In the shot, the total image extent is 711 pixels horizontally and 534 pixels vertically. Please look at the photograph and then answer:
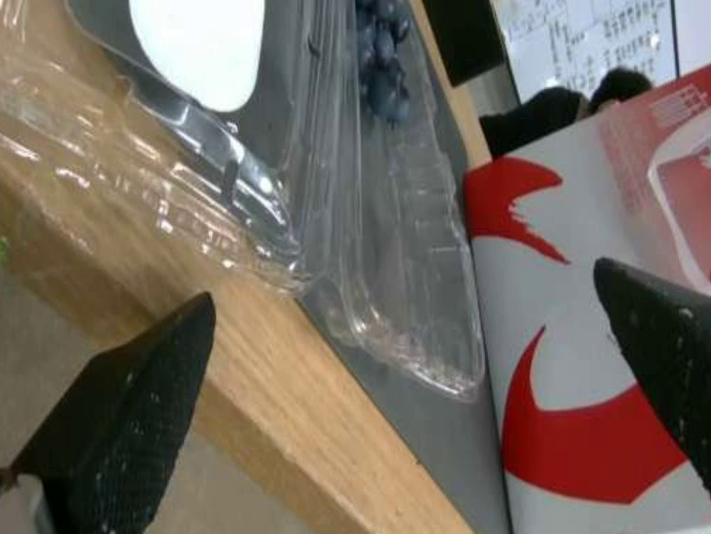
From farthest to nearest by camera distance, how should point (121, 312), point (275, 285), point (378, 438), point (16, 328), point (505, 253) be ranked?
point (16, 328)
point (505, 253)
point (378, 438)
point (275, 285)
point (121, 312)

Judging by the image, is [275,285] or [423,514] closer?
[275,285]

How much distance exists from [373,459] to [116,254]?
0.120 metres

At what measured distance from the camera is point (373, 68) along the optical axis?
242 millimetres

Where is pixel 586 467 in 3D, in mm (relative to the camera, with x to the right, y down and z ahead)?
(169, 110, 329)

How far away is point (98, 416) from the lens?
7.6cm

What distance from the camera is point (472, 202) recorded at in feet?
1.580

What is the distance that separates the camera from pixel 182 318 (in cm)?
10.0

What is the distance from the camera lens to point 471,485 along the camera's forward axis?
11.18 inches

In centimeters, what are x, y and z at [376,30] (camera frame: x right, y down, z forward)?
(1.2, -9.9, 25.2)

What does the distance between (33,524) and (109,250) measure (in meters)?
0.053

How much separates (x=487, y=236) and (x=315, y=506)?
1.110 feet

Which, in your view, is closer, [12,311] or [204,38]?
[204,38]

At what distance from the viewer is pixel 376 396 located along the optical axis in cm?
19.9

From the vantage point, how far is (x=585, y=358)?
1.155 ft

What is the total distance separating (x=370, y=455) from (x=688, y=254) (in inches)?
10.47

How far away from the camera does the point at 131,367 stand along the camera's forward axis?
85 millimetres

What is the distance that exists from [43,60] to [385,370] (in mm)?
157

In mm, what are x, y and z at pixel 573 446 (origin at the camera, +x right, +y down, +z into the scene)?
(164, 101, 339)

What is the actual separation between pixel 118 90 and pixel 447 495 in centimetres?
21.1

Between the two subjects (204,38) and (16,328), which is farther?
(16,328)

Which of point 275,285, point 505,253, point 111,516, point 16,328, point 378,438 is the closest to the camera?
point 111,516

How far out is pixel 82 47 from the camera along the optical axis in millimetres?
108
